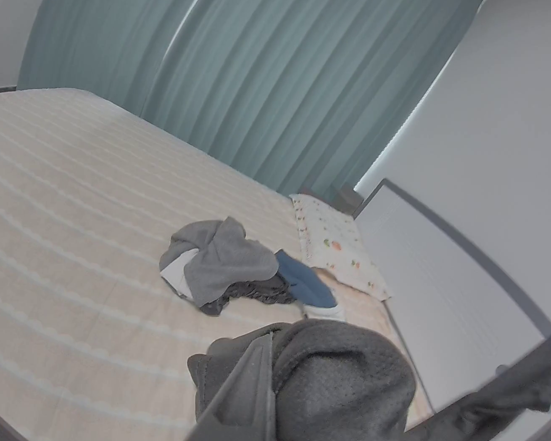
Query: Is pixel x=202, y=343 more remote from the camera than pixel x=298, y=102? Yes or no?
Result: No
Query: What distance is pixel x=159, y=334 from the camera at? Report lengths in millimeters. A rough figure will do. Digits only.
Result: 324
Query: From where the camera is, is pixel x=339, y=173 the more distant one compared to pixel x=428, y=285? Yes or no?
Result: Yes
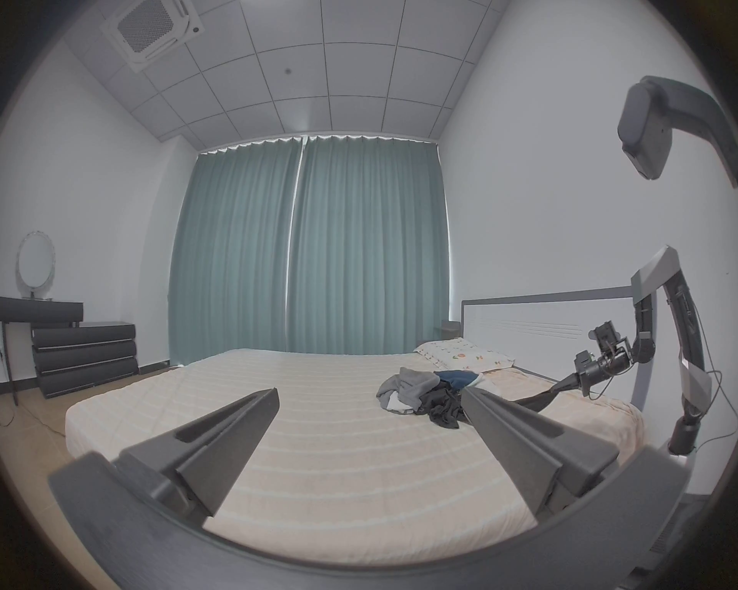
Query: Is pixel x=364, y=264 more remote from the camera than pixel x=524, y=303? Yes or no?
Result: Yes
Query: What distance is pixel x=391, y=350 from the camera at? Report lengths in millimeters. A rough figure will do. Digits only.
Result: 1975
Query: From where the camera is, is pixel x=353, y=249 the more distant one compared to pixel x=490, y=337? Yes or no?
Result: Yes
